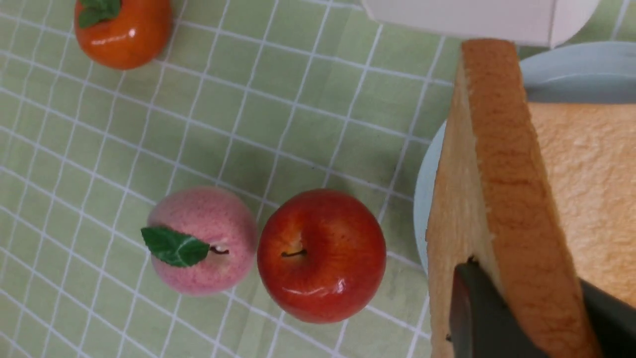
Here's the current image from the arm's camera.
1. what is distance of the spot at column 61, row 267 to the camera
Use mm.
453 millimetres
2. Distance to the spot at column 96, row 37 exceeds distance to the spot at column 393, row 250 by how much (mm)?
69 millimetres
3. how far between the spot at column 595, row 330 and the spot at column 393, row 250
Use mm.
225 millimetres
